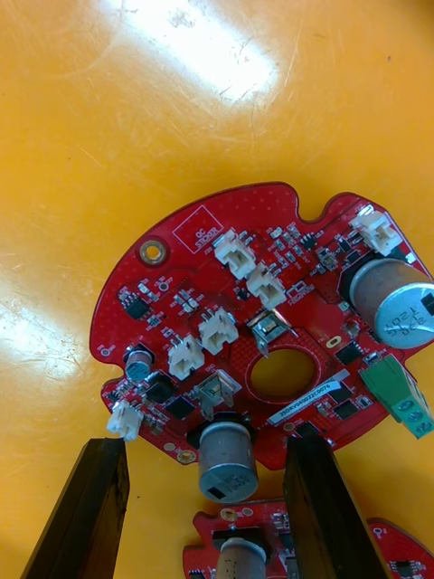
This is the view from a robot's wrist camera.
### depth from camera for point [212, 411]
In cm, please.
9.7 cm

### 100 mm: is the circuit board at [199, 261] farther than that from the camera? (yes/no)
No

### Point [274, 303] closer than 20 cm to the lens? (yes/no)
Yes

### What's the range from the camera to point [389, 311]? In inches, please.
2.9 in

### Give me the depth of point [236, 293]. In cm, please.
8.7 cm

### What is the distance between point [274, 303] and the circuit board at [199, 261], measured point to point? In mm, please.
20 mm

